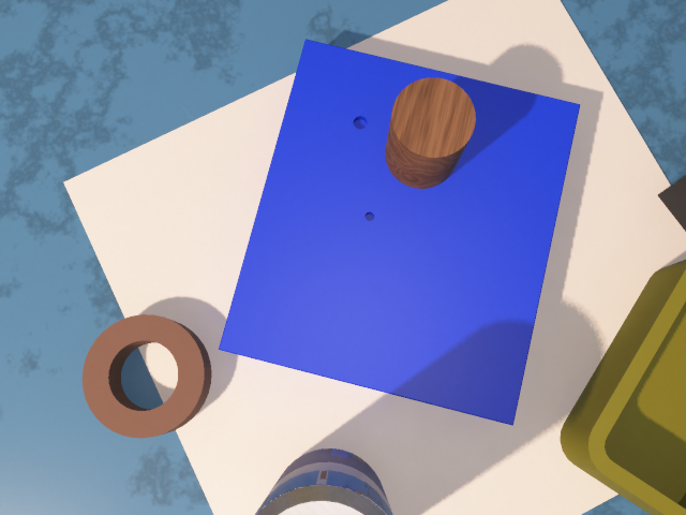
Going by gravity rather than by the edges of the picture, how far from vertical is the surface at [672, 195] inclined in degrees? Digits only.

0

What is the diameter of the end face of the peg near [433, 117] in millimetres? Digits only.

34

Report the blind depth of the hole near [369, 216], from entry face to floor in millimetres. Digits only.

4

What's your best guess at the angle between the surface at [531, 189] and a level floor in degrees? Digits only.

0

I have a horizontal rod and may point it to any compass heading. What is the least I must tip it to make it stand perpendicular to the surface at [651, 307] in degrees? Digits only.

0

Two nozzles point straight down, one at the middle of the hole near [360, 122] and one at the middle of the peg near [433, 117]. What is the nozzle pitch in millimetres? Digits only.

33

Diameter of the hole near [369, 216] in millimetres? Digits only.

4

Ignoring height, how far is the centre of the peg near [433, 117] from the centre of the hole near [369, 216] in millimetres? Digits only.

39

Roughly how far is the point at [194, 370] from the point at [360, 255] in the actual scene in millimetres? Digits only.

93

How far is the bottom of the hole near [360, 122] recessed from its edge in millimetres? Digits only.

5

